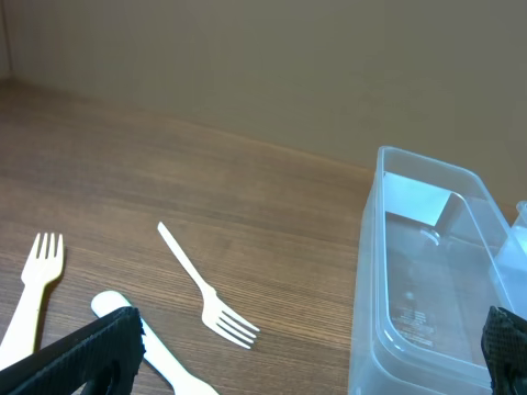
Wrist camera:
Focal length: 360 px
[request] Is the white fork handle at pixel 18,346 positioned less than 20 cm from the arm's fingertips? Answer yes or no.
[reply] no
